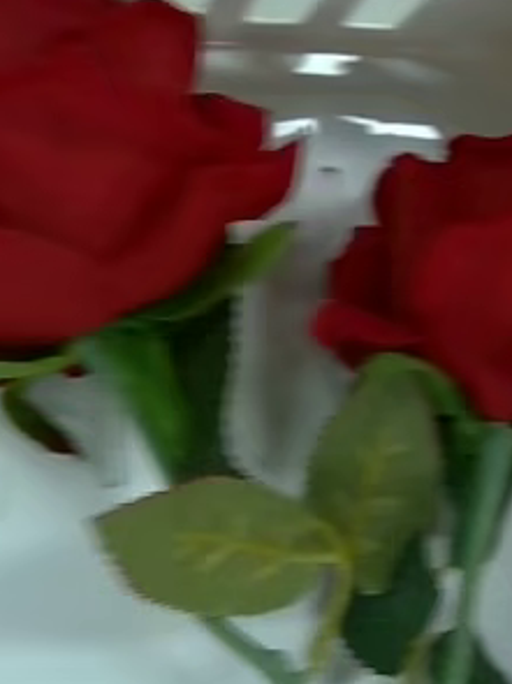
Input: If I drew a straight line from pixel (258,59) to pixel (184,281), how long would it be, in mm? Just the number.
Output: 80
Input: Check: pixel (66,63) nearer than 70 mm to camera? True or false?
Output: False
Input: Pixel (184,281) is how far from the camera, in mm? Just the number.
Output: 169
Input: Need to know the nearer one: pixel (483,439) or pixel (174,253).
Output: pixel (174,253)
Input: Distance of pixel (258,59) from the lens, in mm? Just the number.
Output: 222
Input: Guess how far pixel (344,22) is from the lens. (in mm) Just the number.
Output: 211
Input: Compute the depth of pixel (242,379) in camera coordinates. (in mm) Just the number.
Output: 226
